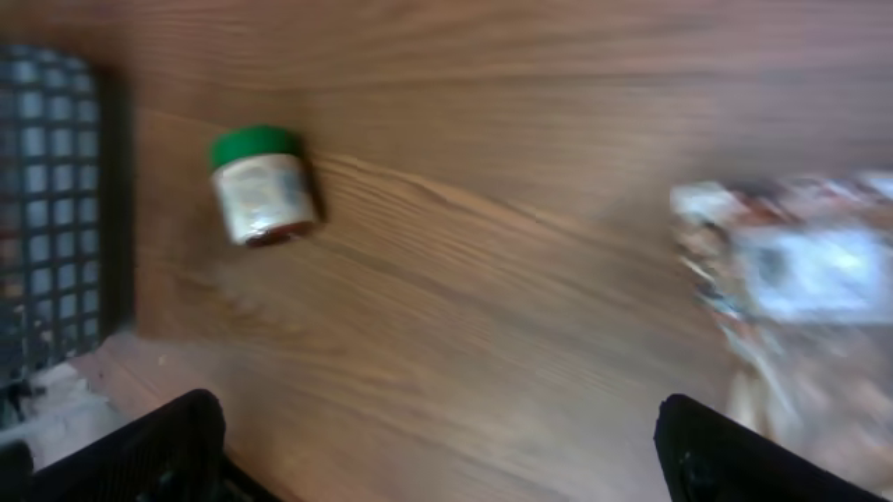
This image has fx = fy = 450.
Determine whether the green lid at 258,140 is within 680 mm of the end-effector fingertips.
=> Yes.
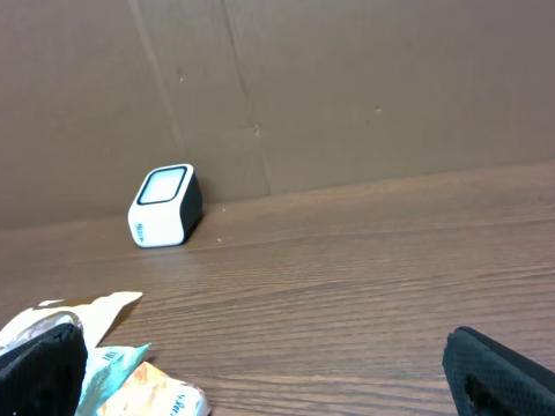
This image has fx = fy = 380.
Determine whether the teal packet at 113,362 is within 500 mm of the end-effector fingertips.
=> Yes.
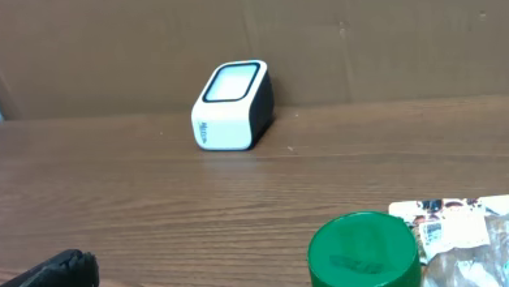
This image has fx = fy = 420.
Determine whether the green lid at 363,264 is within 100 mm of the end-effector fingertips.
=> No.
